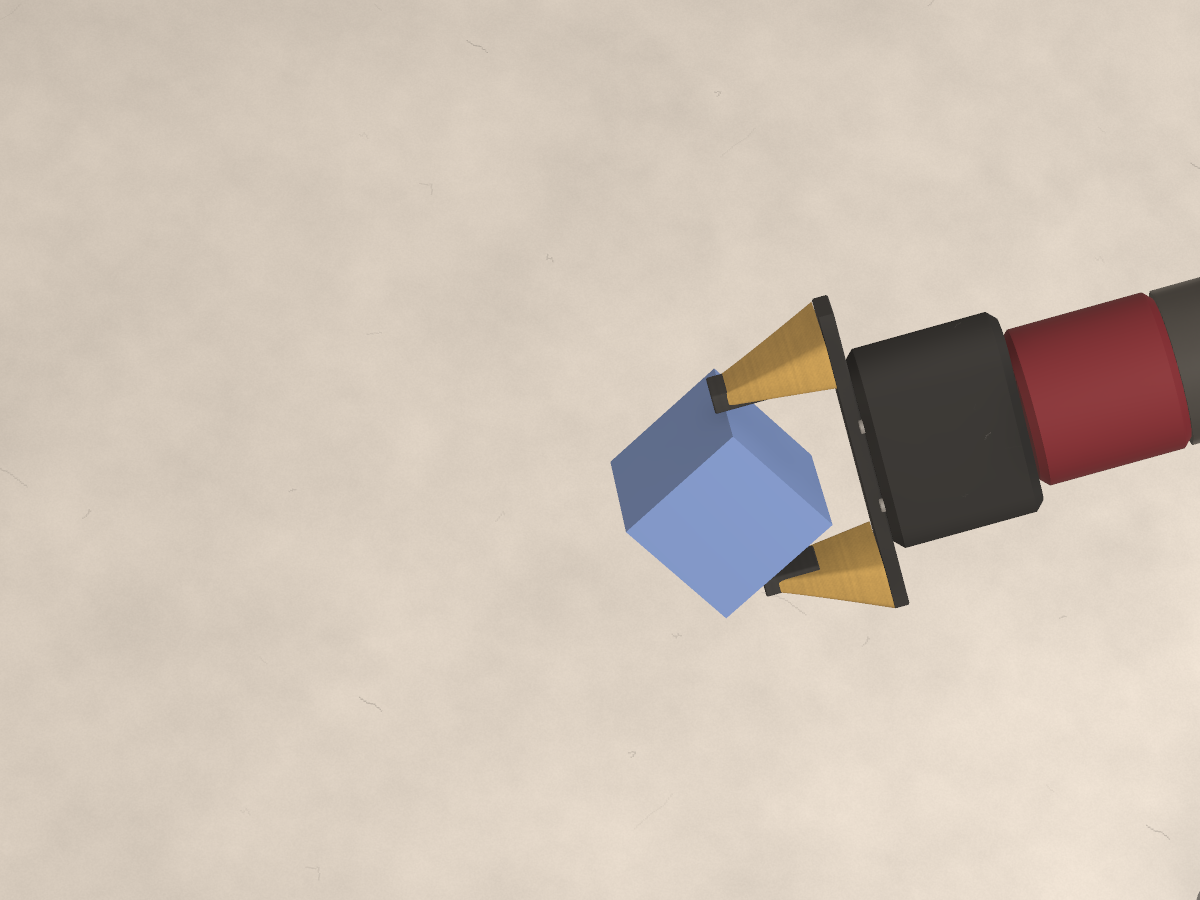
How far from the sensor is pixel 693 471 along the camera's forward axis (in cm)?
163.6

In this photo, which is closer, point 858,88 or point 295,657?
point 295,657

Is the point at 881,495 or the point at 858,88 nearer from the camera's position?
the point at 881,495

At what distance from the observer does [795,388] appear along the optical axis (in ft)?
5.370

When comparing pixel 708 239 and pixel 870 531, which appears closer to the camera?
pixel 870 531

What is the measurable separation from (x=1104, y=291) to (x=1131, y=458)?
0.255 m

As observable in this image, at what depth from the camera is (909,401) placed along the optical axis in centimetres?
164.5

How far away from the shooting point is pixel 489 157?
1.897 metres

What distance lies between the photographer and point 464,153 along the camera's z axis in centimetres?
189.6

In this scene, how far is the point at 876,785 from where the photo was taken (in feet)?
5.836

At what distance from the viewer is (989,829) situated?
1.776 metres

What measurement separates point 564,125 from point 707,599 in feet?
1.039

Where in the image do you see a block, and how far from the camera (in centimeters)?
[719,497], 164.1 centimeters

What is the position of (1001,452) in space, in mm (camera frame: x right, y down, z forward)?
(146, 1, 1659)

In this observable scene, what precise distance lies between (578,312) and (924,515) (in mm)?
248

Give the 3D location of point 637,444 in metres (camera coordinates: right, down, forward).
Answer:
(0.014, -0.002, 1.683)

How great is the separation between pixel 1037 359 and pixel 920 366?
0.139 feet

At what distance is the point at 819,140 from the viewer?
192.1 cm
